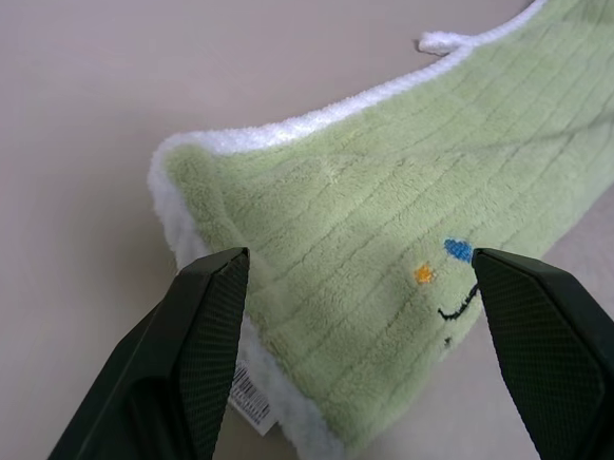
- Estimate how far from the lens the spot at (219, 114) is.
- The spot at (219, 114) lies at roughly 17.3 cm from the camera.
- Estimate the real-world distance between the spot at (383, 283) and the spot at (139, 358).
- distance from the spot at (383, 283) to the spot at (139, 358) is roughly 8.5 cm
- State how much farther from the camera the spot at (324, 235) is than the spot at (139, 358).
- The depth of the spot at (324, 235) exceeds that of the spot at (139, 358) by 7.3 cm.
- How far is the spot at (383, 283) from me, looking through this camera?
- The camera is separated from the spot at (383, 283) by 13.1 cm.
